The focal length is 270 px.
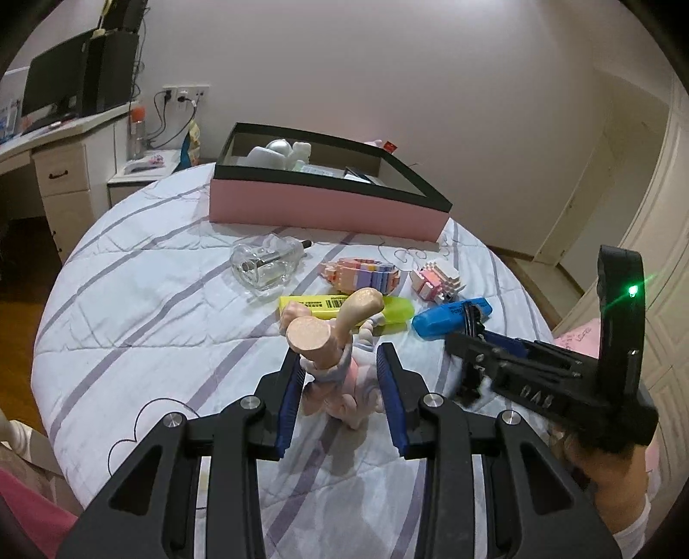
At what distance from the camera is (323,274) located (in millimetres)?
218

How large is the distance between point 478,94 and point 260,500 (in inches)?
76.08

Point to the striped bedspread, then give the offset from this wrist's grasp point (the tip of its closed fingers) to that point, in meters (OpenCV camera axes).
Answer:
(141, 310), offset (-0.129, -0.017, 0.009)

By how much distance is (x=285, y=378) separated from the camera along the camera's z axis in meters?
0.089

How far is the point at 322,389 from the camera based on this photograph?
11.0cm

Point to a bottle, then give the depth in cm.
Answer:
(138, 128), 79.2 cm

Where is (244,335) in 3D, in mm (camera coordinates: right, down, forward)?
(-57, 32, 154)

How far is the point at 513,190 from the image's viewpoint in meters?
1.798

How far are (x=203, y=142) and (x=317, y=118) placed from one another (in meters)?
0.593

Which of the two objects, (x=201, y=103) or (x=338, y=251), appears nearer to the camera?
(x=338, y=251)

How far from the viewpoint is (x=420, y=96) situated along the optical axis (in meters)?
1.167

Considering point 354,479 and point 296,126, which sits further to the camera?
point 296,126

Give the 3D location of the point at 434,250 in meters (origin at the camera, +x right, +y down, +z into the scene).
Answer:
(0.120, -0.041, 0.312)

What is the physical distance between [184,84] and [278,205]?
123.2 centimetres

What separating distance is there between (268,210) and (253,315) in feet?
0.396

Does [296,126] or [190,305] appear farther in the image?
[296,126]

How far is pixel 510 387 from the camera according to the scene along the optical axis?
0.110m

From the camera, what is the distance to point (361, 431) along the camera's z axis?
12.8 cm

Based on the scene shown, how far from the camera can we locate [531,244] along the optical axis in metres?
2.387

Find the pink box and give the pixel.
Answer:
(328, 206)
